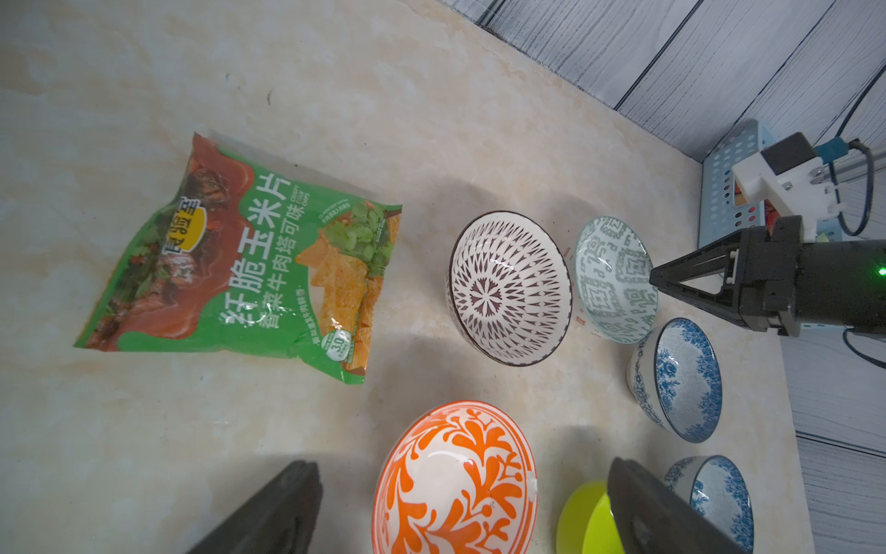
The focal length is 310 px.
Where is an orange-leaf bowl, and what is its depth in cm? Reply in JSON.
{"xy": [455, 483], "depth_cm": 23.3}
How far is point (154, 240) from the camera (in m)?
0.169
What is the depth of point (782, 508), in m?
0.452
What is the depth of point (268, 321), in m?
0.181
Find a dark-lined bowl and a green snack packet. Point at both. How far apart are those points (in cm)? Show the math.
Dark-lined bowl: pixel (508, 287), depth ≈ 26.6 cm
Green snack packet: pixel (241, 264), depth ≈ 17.6 cm
Gap across the image ≈ 17.0 cm
Depth gap = 26.6 - 17.6 = 9.0 cm
Distance = sqrt(gap across the image^2 + depth gap^2) = sqrt(17.0^2 + 9.0^2) = 19.2 cm
